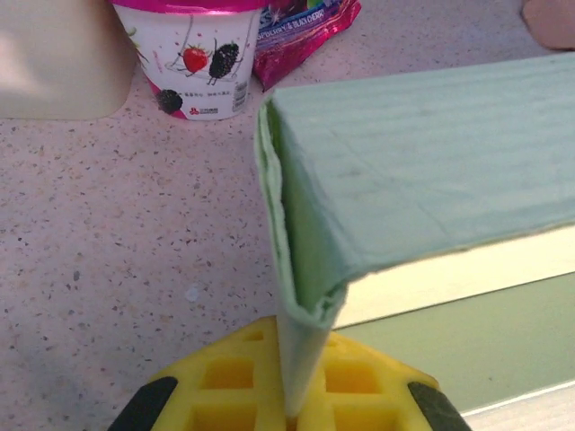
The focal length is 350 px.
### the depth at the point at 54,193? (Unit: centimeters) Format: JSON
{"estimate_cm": 21.3}

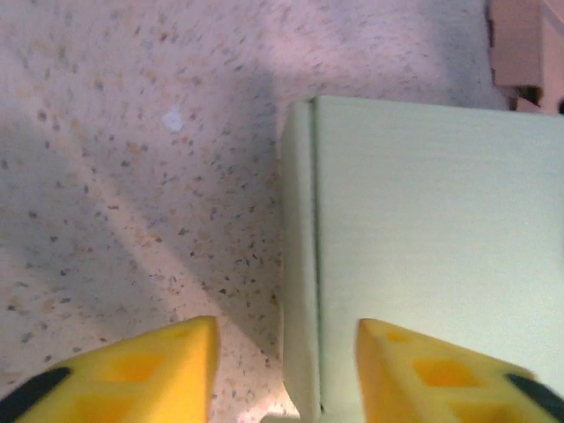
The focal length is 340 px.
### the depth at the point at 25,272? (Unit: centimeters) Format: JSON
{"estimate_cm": 9.5}

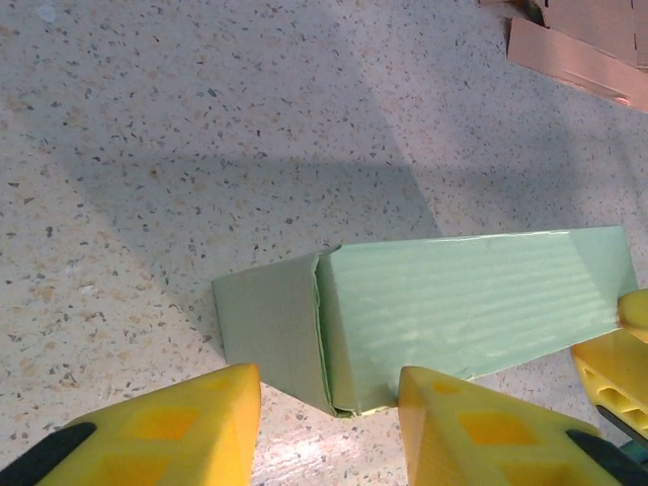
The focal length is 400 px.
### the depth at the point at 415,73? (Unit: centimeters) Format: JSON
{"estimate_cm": 26.5}

